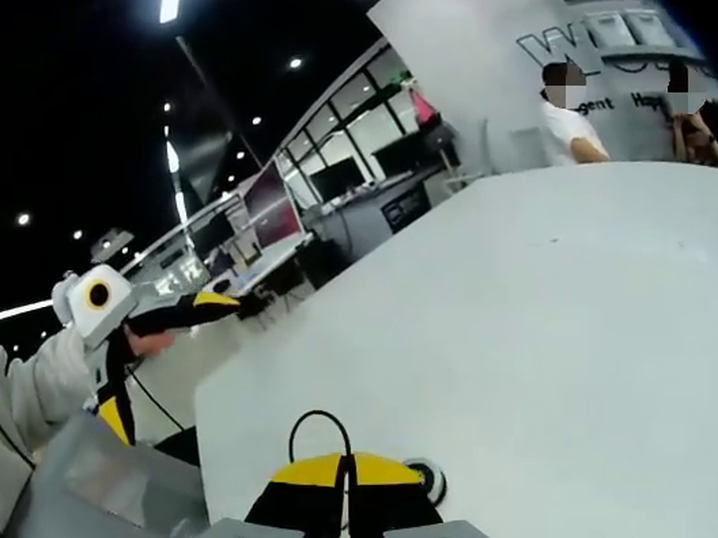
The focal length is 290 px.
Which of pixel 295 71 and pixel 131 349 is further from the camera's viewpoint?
pixel 295 71

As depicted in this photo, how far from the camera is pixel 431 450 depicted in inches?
7.35

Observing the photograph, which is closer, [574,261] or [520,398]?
[520,398]

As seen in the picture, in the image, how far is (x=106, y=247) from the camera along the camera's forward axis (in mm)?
3270

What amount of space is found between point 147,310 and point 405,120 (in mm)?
3473

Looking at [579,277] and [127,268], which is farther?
[127,268]

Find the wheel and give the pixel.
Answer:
(427, 480)

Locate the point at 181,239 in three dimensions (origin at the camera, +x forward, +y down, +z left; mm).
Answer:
(4411, -624, 3127)

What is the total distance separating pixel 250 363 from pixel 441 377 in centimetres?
37.7

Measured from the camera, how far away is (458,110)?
6.259ft

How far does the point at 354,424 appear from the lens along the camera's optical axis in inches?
9.84

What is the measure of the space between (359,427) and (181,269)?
5190 mm

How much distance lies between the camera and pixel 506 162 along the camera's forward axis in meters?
1.72

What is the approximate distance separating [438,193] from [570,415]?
88.87 inches

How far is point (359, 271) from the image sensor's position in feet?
2.21

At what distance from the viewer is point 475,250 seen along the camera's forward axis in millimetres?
484

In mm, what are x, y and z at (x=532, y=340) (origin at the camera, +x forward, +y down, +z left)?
(239, 63, -171)

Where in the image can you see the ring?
[309,429]

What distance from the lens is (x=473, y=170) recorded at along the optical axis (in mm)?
2189
